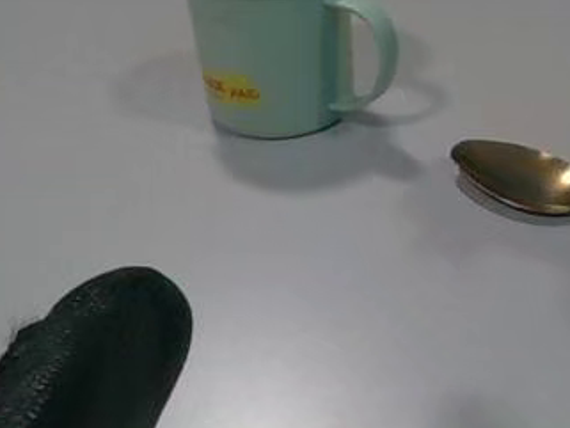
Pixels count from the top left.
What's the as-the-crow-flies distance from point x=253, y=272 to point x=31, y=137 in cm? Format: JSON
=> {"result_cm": 16.4}
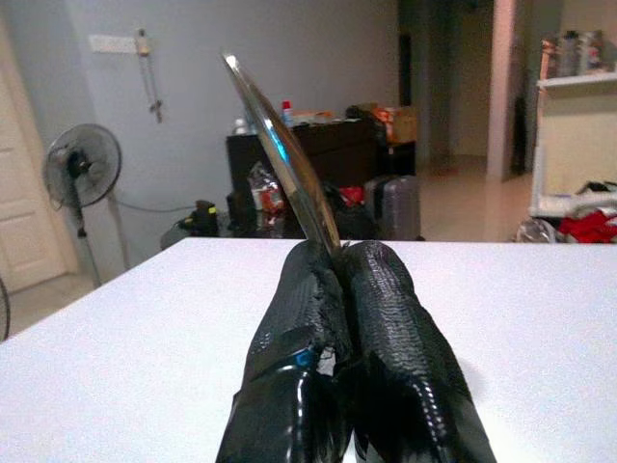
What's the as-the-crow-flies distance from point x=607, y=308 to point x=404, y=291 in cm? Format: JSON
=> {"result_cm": 49.8}
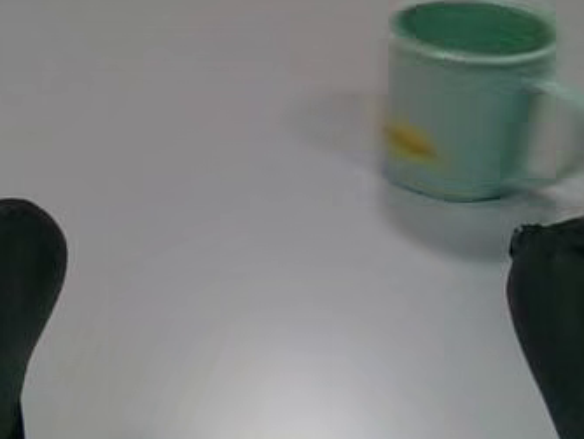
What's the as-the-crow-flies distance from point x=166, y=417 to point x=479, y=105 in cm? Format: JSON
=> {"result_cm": 19.3}
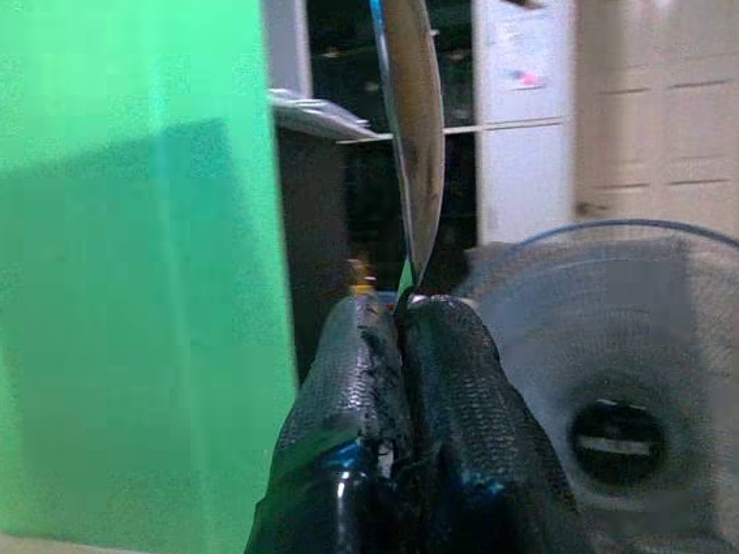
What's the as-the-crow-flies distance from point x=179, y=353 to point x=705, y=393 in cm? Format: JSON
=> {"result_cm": 50.0}
